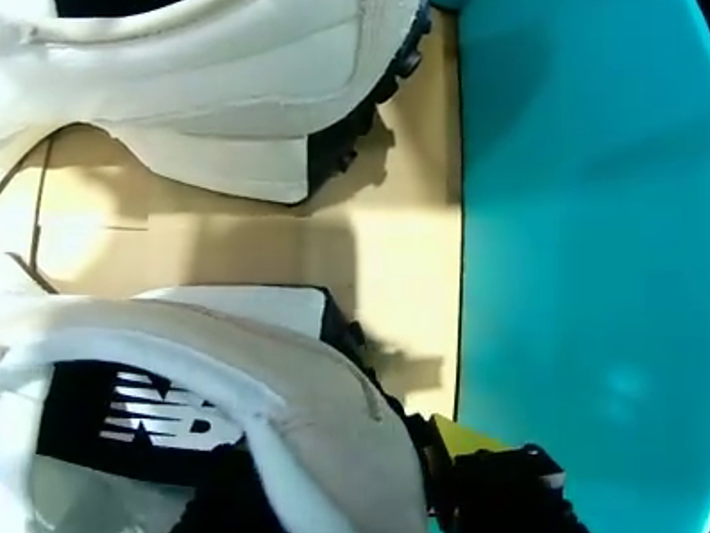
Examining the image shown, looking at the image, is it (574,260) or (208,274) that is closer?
(574,260)

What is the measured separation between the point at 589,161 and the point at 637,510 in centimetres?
10.2

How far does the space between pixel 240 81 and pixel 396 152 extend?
0.103 meters

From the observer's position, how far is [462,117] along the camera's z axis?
0.179 m

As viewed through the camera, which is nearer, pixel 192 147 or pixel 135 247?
pixel 192 147

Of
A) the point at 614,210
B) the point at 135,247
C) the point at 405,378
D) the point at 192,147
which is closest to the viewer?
the point at 614,210

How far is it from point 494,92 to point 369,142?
0.063 metres

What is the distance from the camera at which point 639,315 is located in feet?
0.249

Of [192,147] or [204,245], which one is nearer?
[192,147]

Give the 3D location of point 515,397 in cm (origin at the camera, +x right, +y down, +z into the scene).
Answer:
(5.9, 4.9, 12.6)

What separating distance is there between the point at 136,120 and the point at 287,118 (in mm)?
46

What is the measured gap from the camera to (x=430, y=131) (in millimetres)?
178

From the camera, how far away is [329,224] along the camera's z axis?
0.543ft

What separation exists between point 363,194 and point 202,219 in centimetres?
7.2

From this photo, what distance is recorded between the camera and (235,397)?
0.233 feet

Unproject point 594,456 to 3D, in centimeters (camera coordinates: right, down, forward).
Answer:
(6.8, 5.5, 8.3)

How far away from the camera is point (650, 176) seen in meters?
0.073

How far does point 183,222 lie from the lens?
0.499 feet

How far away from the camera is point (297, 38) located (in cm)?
7.2

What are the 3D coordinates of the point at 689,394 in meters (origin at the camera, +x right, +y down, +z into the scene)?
(0.075, 0.029, 0.057)

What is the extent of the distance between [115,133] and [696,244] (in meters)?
0.170

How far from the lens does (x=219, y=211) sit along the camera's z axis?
156 mm

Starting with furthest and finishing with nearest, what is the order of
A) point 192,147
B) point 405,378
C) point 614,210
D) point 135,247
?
point 405,378 → point 135,247 → point 192,147 → point 614,210
